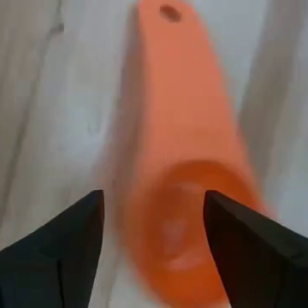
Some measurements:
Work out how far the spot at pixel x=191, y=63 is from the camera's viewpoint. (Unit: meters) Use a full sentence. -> The range from the camera to the spot at pixel x=191, y=63 is 0.125 m.
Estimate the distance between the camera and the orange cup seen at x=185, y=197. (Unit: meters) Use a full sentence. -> The depth of the orange cup seen at x=185, y=197 is 0.115 m.
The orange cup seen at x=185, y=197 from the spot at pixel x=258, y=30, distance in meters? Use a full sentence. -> A straight line from the orange cup seen at x=185, y=197 to the spot at pixel x=258, y=30 would be 0.102 m long.
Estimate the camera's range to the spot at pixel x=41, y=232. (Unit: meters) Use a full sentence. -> The camera's distance to the spot at pixel x=41, y=232 comes out to 0.068 m.
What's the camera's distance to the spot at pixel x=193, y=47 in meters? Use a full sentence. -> The depth of the spot at pixel x=193, y=47 is 0.128 m.
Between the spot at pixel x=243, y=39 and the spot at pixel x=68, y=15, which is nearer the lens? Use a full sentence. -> Between the spot at pixel x=68, y=15 and the spot at pixel x=243, y=39, the one more in the foreground is the spot at pixel x=68, y=15.
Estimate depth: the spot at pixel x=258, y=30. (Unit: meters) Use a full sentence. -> The depth of the spot at pixel x=258, y=30 is 0.154 m.
